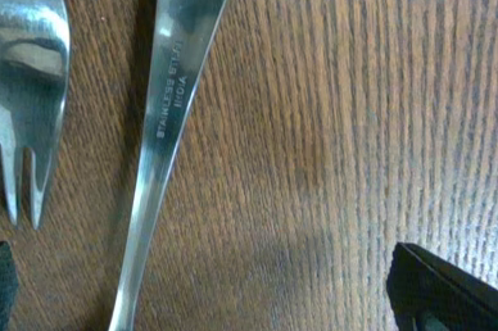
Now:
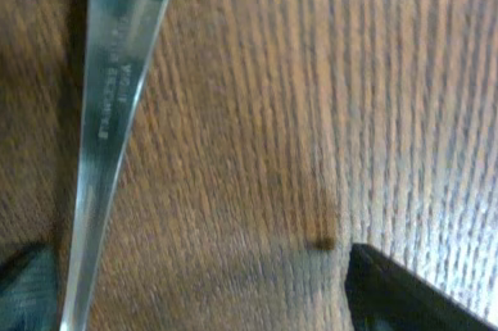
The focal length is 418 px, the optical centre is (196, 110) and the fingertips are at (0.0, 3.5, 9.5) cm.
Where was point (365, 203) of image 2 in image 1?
[381, 199]
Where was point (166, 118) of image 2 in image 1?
[210, 122]
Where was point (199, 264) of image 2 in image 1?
[234, 250]
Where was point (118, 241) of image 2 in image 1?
[165, 229]
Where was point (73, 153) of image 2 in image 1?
[130, 150]
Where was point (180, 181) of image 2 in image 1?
[220, 176]
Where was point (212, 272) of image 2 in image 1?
[245, 258]
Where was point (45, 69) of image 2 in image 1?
[111, 79]
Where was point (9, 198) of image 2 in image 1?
[75, 188]
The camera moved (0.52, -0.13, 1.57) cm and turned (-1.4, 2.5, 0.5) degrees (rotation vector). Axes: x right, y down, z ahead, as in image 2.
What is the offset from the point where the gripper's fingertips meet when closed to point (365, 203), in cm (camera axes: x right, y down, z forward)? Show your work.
In image 1: (381, 199)
Lens distortion: small
Corrected for the turn = (381, 199) rotated by (1.4, -2.5, -0.5) degrees = (359, 185)
Parallax in y = 185 − 203 = -18 px
Pixels from centre = 185 − 110 = 75 px
Depth = (focal length × move down − pixels from centre × move ahead) ÷ parallax = (418 × (-0.13) − 75 × 1.57) ÷ (-18) = (-54.34 − 117.75) ÷ (-18) = -172.09 ÷ (-18) = 9.6 cm
Right of the camera = (x − centre x) × depth ÷ focal length = (365 − 196) × 9.6 ÷ 418 = 3.9 cm
Down from the camera = (y − centre y) × depth ÷ focal length = (203 − 110) × 9.6 ÷ 418 = 2.1 cm
Offset = (right, down, depth) − fingertips = (3.9, 2.1, 9.6) − (0.0, 3.5, 9.5) = (3.9, -1.4, 0.1) cm
Would closing now pinch that exact spot? maybe
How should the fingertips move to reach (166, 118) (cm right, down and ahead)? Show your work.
In image 1: (210, 122)
Lens distortion: small
Corrected for the turn = (210, 122) rotated by (1.4, -2.5, -0.5) degrees = (192, 112)
Parallax in x = 192 − 166 = 26 px
Pixels from centre = 192 − 196 = -4 px
Depth = (focal length × move right − pixels from centre × move ahead) ÷ parallax = (418 × 0.52 − (-4) × 1.57) ÷ 26 = (217.36 − (-6.28)) ÷ 26 = 223.64 ÷ 26 = 8.6 cm
Right of the camera = (x − centre x) × depth ÷ focal length = (166 − 196) × 8.6 ÷ 418 = -0.6 cm
Down from the camera = (y − centre y) × depth ÷ focal length = (118 − 110) × 8.6 ÷ 418 = 0.2 cm
Offset = (right, down, depth) − fingertips = (-0.6, 0.2, 8.6) − (0.0, 3.5, 9.5) = (-0.6, -3.3, -0.9) cm
Would closing now pinch that exact spot? no
